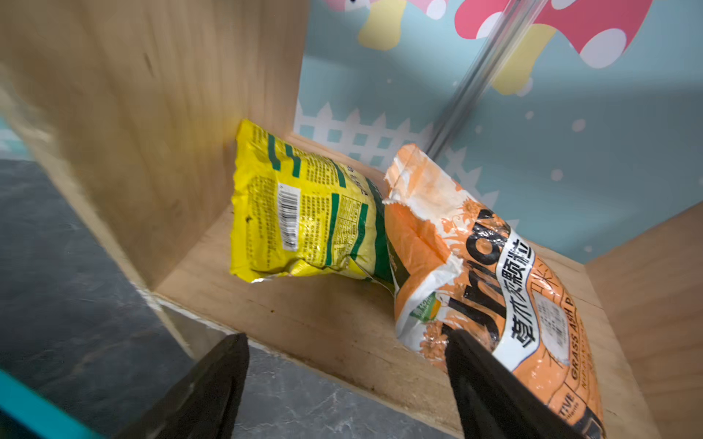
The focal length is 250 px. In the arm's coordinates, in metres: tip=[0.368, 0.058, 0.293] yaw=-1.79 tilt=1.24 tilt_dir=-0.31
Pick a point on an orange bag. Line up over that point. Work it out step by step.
Orange bag: pixel (474, 281)
Where the gripper would land: (282, 427)
Offset right in the image ≈ 0.077 m
Offset up in the image ≈ 0.043 m
Image right, in the arm's axes = (cos(yaw), sin(yaw)) = (cos(-1.79), sin(-1.79)) = (-0.217, -0.976)
Image up, in the arm's axes = (-sin(yaw), cos(yaw)) = (0.976, -0.217)
Move = offset right * image right + offset up * image up = 0.077 * (-0.217, -0.976) + 0.043 * (0.976, -0.217) = (0.025, -0.084) m
New position = tip + move = (0.368, 0.058) + (0.025, -0.084) = (0.393, -0.026) m
Distance to move = sqrt(0.025^2 + (-0.084)^2) = 0.088 m
Lined up before the move (within 0.02 m)? 0.088 >= 0.02, so no
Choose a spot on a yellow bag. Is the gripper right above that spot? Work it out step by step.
Yellow bag: pixel (308, 207)
Where the gripper would land: (282, 427)
Offset right in the image ≈ -0.022 m (measured parallel to the ground, though from here the point appears right of the landing spot)
Offset up in the image ≈ 0.078 m
Image right, in the arm's axes = (cos(yaw), sin(yaw)) = (cos(-1.79), sin(-1.79)) = (-0.217, -0.976)
Image up, in the arm's axes = (-sin(yaw), cos(yaw)) = (0.976, -0.217)
Move = offset right * image right + offset up * image up = -0.022 * (-0.217, -0.976) + 0.078 * (0.976, -0.217) = (0.081, 0.005) m
New position = tip + move = (0.368, 0.058) + (0.081, 0.005) = (0.449, 0.063) m
Distance to move = sqrt(0.081^2 + 0.005^2) = 0.081 m
Lined up (within 0.02 m)? 0.081 >= 0.02, so no
